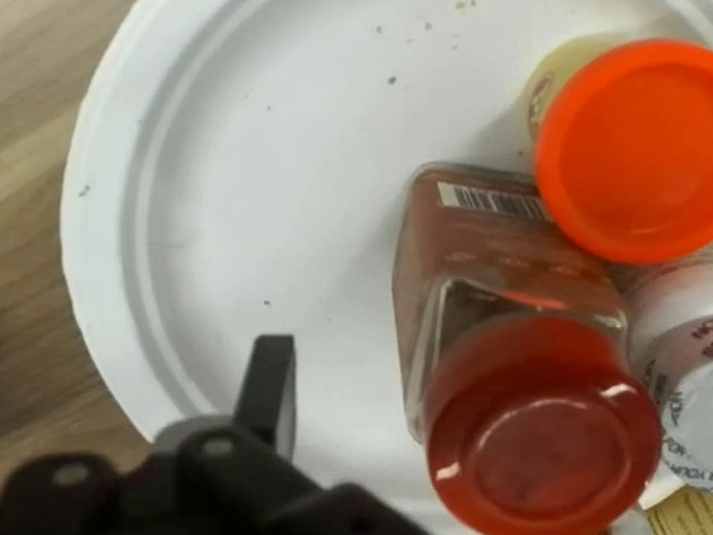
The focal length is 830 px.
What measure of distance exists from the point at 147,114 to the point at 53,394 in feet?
0.37

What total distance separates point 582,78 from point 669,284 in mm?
51

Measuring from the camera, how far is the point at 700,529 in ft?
0.87

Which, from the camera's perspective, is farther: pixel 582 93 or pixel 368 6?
pixel 368 6

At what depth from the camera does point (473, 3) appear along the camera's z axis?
221 mm

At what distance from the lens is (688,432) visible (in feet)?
0.58

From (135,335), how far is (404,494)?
106 millimetres

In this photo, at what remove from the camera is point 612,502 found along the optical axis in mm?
156

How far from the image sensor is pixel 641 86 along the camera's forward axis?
0.18 m

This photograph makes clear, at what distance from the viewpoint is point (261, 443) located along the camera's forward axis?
4.61 inches

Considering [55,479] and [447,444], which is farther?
[447,444]

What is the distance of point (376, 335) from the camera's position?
0.27m

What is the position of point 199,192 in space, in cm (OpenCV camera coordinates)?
(-4.6, -2.2, 24.1)

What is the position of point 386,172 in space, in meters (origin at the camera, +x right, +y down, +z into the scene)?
(0.009, -0.028, 0.241)

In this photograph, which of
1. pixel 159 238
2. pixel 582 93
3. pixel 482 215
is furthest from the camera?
pixel 159 238

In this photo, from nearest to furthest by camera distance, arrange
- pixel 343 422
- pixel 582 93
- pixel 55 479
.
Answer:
pixel 55 479, pixel 582 93, pixel 343 422

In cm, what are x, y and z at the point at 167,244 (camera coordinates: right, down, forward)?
(-5.5, -0.7, 24.3)

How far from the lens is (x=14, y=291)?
260 millimetres

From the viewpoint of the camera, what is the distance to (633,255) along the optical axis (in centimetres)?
19.0

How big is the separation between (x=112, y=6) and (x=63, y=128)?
0.126 feet

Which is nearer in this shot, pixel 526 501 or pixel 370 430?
pixel 526 501

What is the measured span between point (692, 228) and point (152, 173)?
0.14 metres

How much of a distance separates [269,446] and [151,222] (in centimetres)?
13.1
